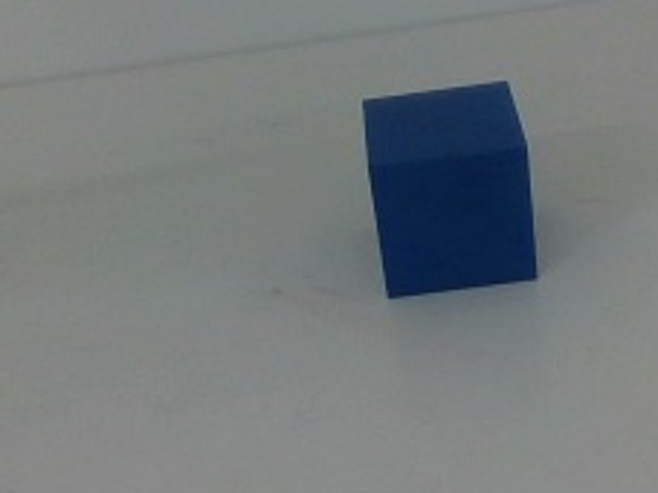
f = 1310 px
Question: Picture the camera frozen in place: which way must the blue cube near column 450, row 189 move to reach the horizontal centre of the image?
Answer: left

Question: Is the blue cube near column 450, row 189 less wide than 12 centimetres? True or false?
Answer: True

